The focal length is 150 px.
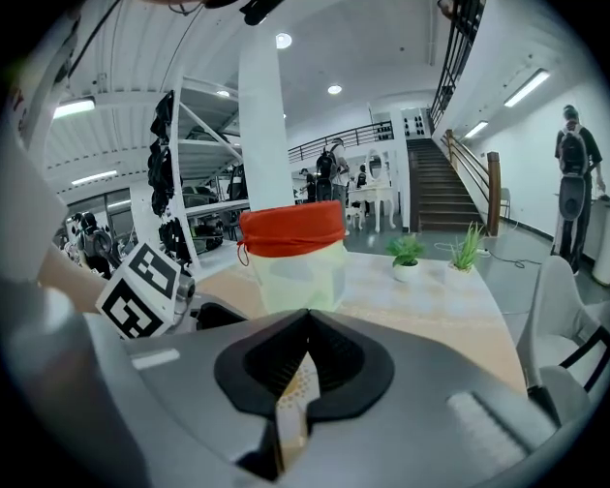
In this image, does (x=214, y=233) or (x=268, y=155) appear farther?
(x=214, y=233)

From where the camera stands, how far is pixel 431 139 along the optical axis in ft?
11.397

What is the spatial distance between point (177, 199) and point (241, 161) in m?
0.527

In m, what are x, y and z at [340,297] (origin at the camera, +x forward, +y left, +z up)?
(0.262, -0.066, -0.101)

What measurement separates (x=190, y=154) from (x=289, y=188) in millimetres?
790

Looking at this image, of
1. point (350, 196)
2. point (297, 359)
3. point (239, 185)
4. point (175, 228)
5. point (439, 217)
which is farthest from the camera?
point (350, 196)

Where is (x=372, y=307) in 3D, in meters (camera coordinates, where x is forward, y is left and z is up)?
(0.241, -0.121, -0.116)

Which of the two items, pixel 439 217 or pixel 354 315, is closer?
pixel 354 315

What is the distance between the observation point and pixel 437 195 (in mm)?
2200

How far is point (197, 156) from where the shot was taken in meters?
0.870

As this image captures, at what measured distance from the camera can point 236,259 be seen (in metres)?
1.037

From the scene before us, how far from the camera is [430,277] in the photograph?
27.2 centimetres

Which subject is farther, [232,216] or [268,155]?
[232,216]

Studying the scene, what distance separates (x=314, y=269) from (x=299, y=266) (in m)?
0.022

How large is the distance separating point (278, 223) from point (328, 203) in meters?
0.076

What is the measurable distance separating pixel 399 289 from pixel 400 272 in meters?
0.035

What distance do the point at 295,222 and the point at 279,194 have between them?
2.757 feet

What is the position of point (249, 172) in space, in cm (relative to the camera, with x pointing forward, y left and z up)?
(89.8, 38.0, 47.9)

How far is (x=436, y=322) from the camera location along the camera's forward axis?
16.6cm

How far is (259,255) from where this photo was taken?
0.211 metres

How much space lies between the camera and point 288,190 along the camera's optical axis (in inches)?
39.52

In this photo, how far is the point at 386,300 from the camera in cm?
24.7

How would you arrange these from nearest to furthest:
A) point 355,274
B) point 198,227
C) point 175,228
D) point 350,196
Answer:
point 355,274 → point 175,228 → point 198,227 → point 350,196
